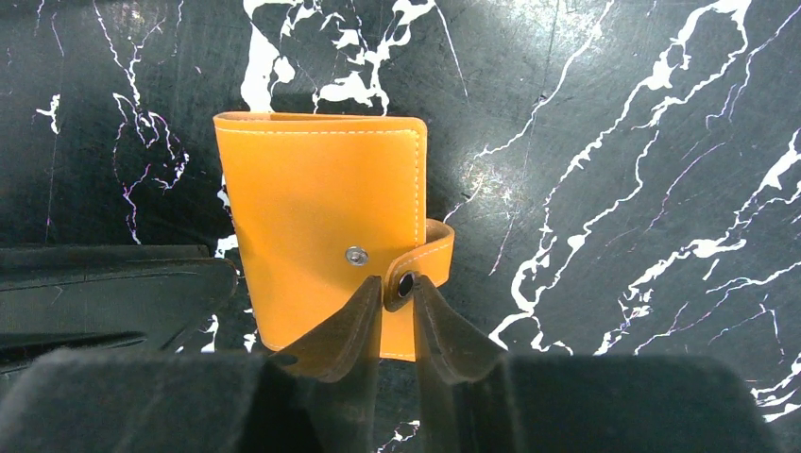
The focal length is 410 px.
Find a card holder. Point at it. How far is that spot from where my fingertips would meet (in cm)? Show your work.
Where the fingertips would meet: pixel (396, 283), depth ≈ 14.9 cm
Card holder: pixel (324, 170), depth ≈ 13.9 cm
Ahead = object depth - fingertip depth = 13.9 - 14.9 = -1.0 cm
Right of the fingertips ≈ -2.4 cm
Down from the fingertips ≈ -4.0 cm
Straight-line distance = sqrt(ahead^2 + right^2 + down^2) = sqrt((-1.0)^2 + (-2.4)^2 + (-4.0)^2) = 4.8 cm
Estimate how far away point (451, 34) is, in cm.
13.8
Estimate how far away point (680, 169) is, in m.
0.159
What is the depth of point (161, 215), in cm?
17.5
